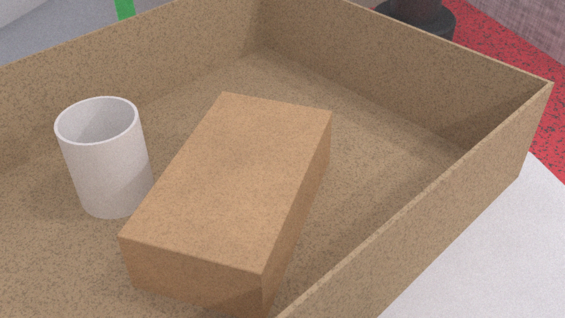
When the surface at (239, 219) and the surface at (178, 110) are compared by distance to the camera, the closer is the surface at (239, 219).
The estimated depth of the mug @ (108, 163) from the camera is 48.4 centimeters.
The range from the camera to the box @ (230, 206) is 44.5 centimeters.
